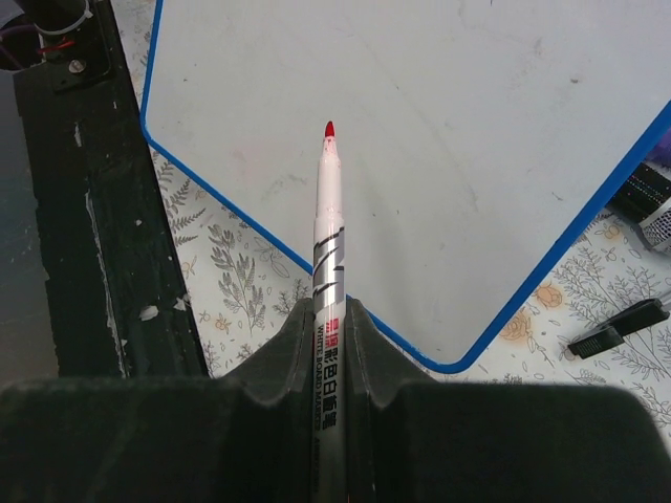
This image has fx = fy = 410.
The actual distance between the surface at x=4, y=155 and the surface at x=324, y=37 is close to 16 in.
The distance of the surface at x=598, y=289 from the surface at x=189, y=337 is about 13 in.
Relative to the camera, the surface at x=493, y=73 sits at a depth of 7 in.
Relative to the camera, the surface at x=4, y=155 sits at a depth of 17 in.
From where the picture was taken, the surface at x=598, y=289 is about 13 in away.
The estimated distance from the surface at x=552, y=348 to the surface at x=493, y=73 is 9 in.
